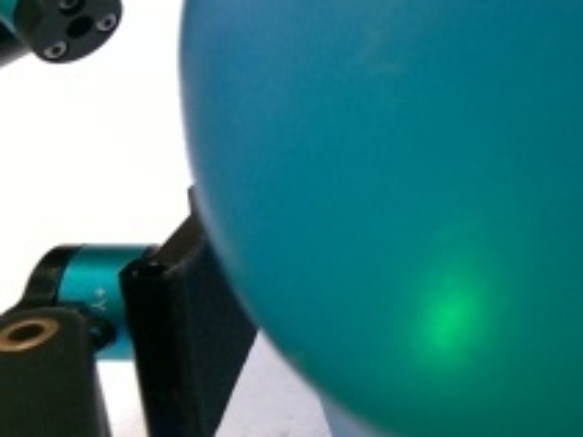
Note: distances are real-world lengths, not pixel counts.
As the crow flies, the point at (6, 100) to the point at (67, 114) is 1 inch.
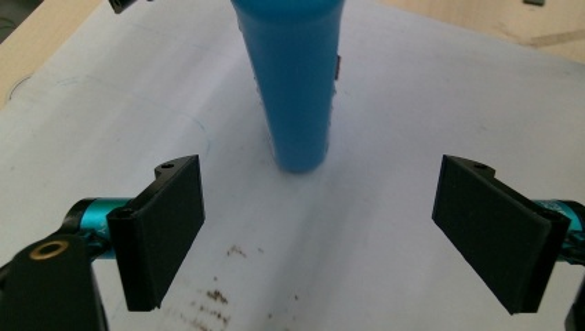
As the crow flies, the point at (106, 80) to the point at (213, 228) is 7 inches.
